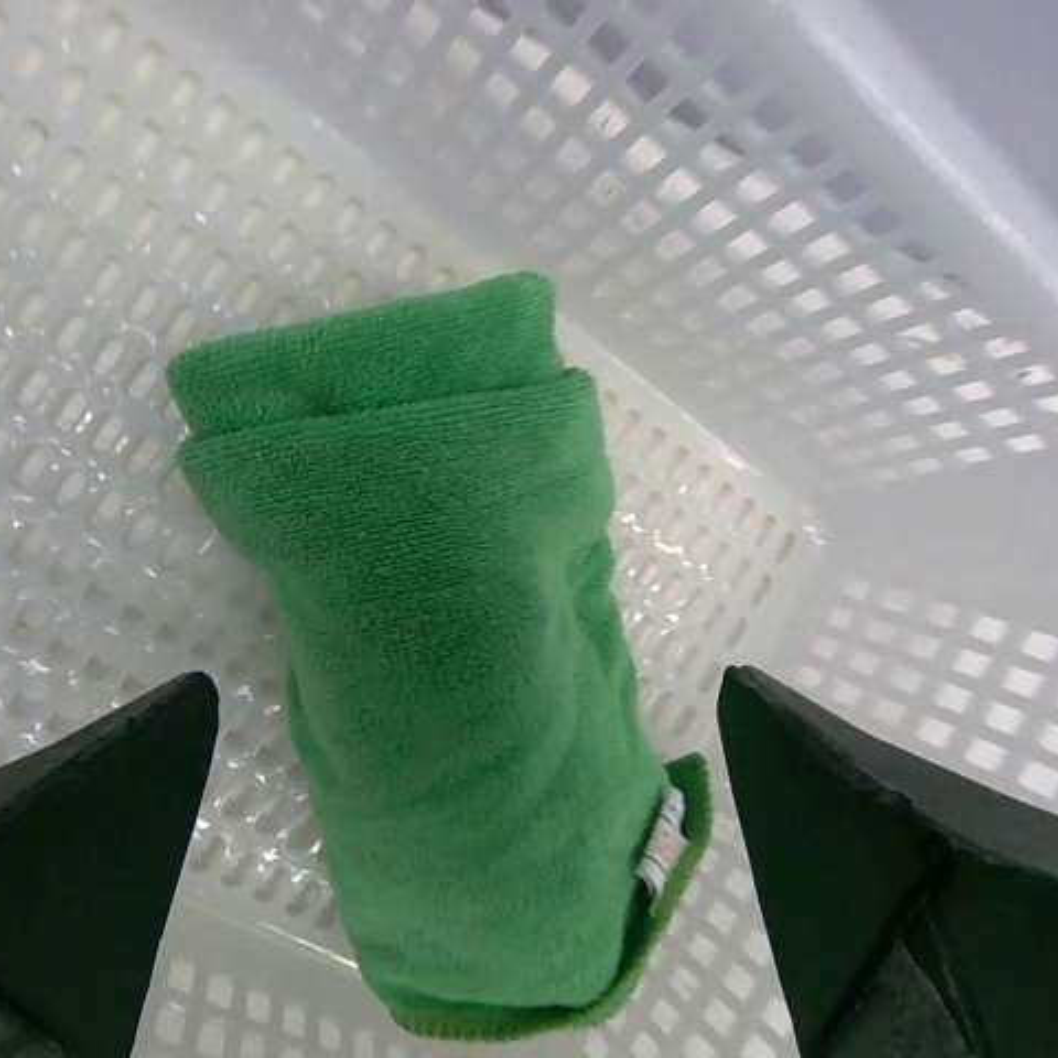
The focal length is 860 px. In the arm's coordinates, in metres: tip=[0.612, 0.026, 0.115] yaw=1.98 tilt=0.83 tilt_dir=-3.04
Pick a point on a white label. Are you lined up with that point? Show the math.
White label: pixel (666, 847)
Going straight down, the gripper lands at: (444, 658)
Error right in the picture ≈ 0.059 m
Error up in the picture ≈ -0.053 m
Picture right, in the arm's axes = (cos(yaw), sin(yaw)) = (cos(1.98), sin(1.98)) = (-0.398, 0.917)
Picture up, in the arm's axes = (-sin(yaw), cos(yaw)) = (-0.917, -0.398)
Move = error right · picture right + error up · picture up = 0.059 · (-0.398, 0.917) + (-0.053) · (-0.917, -0.398) = (0.025, 0.075) m
Goal = tip + move = (0.612, 0.026) + (0.025, 0.075) = (0.637, 0.101) m
Distance to move = √(0.025² + 0.075²) = 0.079 m
Lined up (within 0.02 m)? 0.079 ≥ 0.02, so no
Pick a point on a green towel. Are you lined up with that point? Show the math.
Green towel: pixel (402, 457)
Going straight down, the gripper lands at: (444, 658)
Error right in the picture ≈ -0.008 m
Error up in the picture ≈ 0.039 m
Picture right, in the arm's axes = (cos(yaw), sin(yaw)) = (cos(1.98), sin(1.98)) = (-0.398, 0.917)
Picture up, in the arm's axes = (-sin(yaw), cos(yaw)) = (-0.917, -0.398)
Move = error right · picture right + error up · picture up = -0.008 · (-0.398, 0.917) + 0.039 · (-0.917, -0.398) = (-0.033, -0.023) m
Goal = tip + move = (0.612, 0.026) + (-0.033, -0.023) = (0.579, 0.003) m
Distance to move = √((-0.033)² + (-0.023)²) = 0.040 m
Lined up (within 0.02 m)? 0.040 ≥ 0.02, so no
